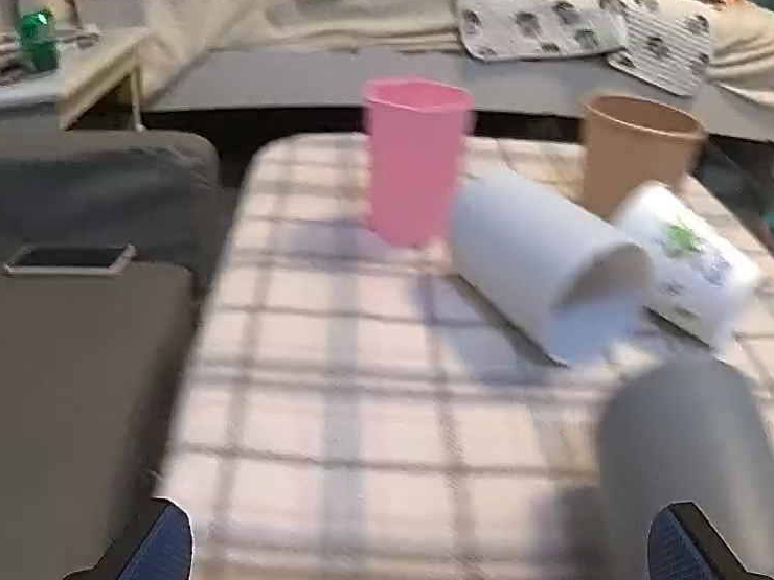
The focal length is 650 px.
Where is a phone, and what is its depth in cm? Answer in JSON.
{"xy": [70, 259], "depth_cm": 70.9}
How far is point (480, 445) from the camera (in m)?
0.271
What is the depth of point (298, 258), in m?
0.381
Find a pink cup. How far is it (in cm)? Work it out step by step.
Location: (415, 157)
Edge pixels: (368, 163), (461, 163)
Size in pixels = 461 - 368 = 93 px
Real size ≈ 5.6 cm
Distance from the camera = focal length * real size / size in pixels = 650 * 5.6 / 93 = 39.1 cm
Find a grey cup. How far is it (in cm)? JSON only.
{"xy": [704, 474], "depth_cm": 17.7}
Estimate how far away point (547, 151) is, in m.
0.564
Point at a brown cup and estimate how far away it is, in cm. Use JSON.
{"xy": [636, 146], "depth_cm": 39.2}
